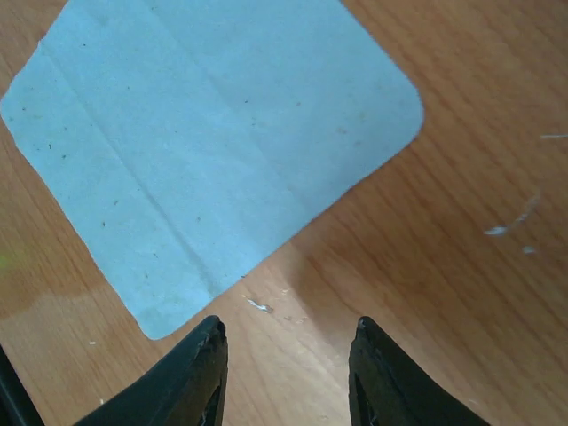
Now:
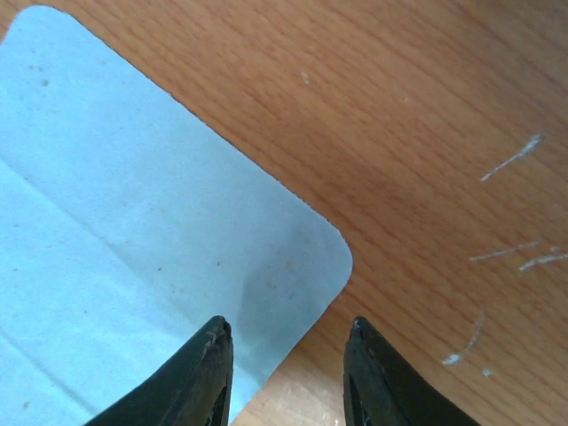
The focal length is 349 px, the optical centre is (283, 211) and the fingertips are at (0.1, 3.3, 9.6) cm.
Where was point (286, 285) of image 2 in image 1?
[355, 132]
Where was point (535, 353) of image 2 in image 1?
out of view
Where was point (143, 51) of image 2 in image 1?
out of view
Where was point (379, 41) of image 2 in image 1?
out of view
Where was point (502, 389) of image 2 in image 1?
[539, 268]
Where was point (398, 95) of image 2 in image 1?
out of view
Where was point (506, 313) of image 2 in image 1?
[564, 196]
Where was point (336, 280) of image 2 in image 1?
[402, 137]
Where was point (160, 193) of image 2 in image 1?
[261, 34]
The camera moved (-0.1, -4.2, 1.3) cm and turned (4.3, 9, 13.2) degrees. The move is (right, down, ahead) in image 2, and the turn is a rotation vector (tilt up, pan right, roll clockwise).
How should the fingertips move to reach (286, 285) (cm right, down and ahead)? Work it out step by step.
Match in image 1: (355, 132)
Lens distortion: small
Without the rotation = (355, 132) rotated by (-4.3, -9, -13.2) degrees = (283, 152)
Parallax in y = 152 − 285 = -133 px
Pixels from centre = 152 − 211 = -59 px
Depth = (focal length × move down − pixels from centre × move ahead) ÷ parallax = (349 × (-4.2) − (-59) × 1.3) ÷ (-133) = (-1465.8 − (-76.7)) ÷ (-133) = -1389.1 ÷ (-133) = 10.4 cm
Right of the camera = (x − centre x) × depth ÷ focal length = (286 − 283) × 10.4 ÷ 349 = 0.1 cm
Down from the camera = (y − centre y) × depth ÷ focal length = (285 − 211) × 10.4 ÷ 349 = 2.2 cm
Offset = (right, down, depth) − fingertips = (0.1, 2.2, 10.4) − (0.1, 3.3, 9.6) = (0.0, -1.1, 0.8) cm
Between the fingers? maybe
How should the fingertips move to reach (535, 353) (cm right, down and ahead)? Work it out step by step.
Match in image 1: out of view, so can't triangulate
Depth ≈ 9.7 cm
Right of the camera = (x − centre x) × depth ÷ focal length = (535 − 283) × 9.7 ÷ 349 = 7.0 cm
Down from the camera = (y − centre y) × depth ÷ focal length = (353 − 211) × 9.7 ÷ 349 = 3.9 cm
Offset = (right, down, depth) − fingertips = (7.0, 3.9, 9.7) − (0.1, 3.3, 9.6) = (6.9, 0.6, 0.1) cm
Between the fingers? no
